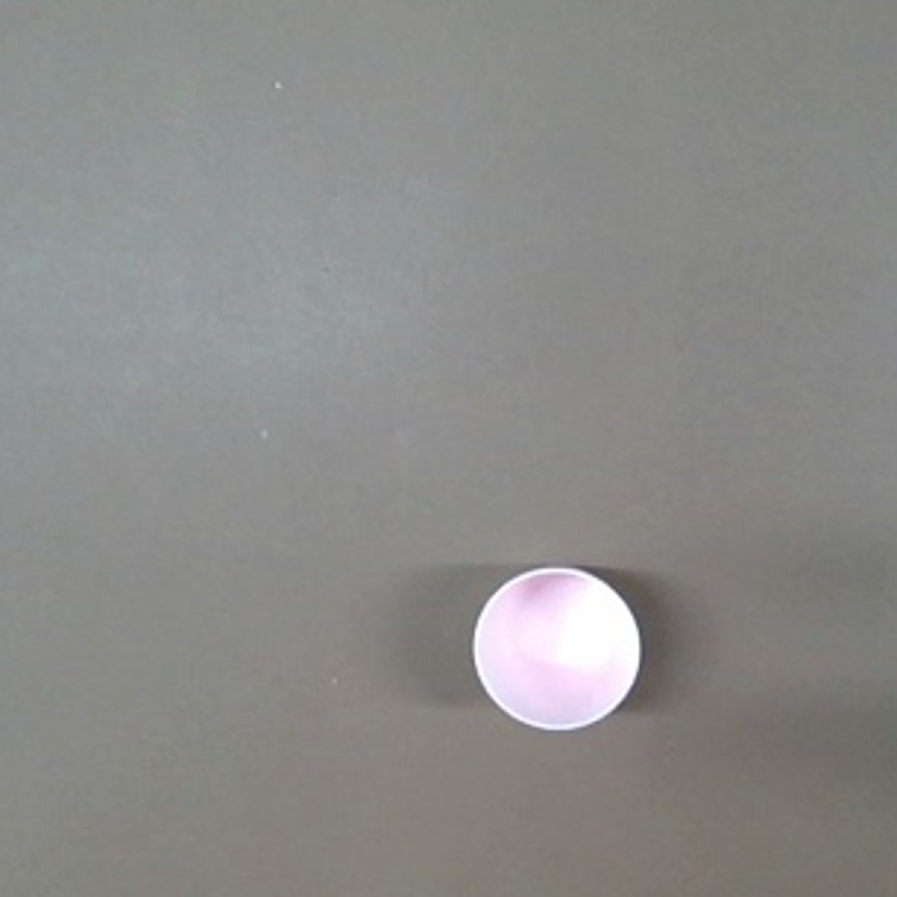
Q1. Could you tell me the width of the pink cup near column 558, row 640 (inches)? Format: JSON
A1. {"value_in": 3.3}

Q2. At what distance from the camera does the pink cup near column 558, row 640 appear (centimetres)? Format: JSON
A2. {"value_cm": 58.6}

